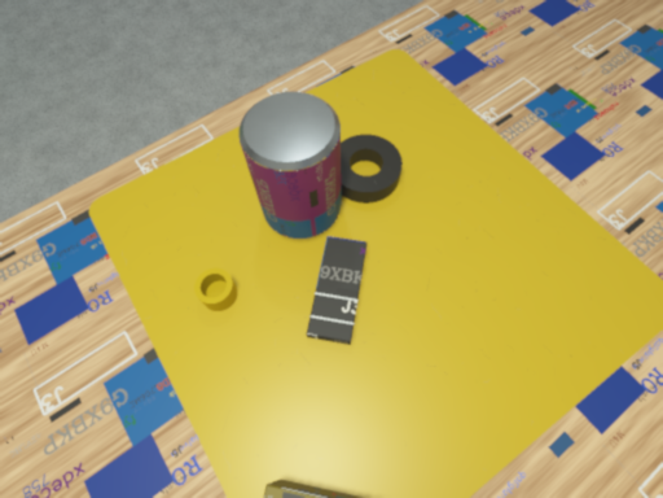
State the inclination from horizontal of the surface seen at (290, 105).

0°.

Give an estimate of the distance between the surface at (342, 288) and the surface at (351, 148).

14.2 cm.

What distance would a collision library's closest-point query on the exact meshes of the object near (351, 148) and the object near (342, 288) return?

4.5 cm.

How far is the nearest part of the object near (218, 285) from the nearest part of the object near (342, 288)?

6.6 cm.

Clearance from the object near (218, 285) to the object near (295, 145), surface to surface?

5.8 cm.

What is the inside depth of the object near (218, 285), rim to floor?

1.6 cm.

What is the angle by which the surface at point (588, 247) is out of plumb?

90°.

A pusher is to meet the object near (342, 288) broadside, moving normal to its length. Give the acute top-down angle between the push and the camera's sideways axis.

13°.

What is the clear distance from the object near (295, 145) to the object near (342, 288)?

0.7 cm.

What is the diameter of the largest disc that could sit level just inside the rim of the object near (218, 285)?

2.1 cm.

